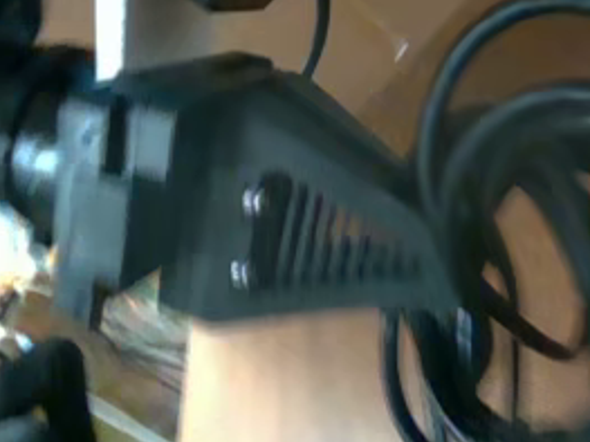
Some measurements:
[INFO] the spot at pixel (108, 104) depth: 6.6 inches.
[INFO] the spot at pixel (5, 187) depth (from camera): 8.4 inches.
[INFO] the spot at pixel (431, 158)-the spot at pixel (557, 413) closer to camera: The spot at pixel (431, 158).
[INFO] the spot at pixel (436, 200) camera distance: 7.3 inches.
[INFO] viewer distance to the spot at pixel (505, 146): 6.8 inches.
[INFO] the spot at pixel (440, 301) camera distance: 7.6 inches.
